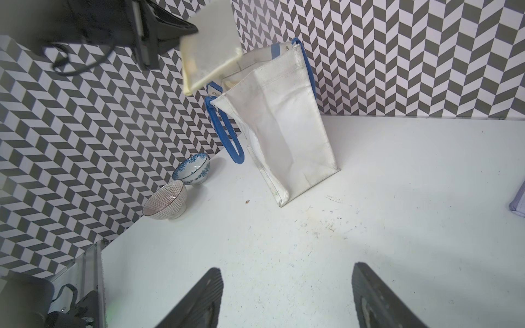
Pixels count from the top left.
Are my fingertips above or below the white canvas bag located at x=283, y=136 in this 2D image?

below

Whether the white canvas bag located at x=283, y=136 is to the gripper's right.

yes

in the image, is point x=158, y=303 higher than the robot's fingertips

no

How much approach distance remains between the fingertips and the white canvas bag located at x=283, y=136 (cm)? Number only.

25.7

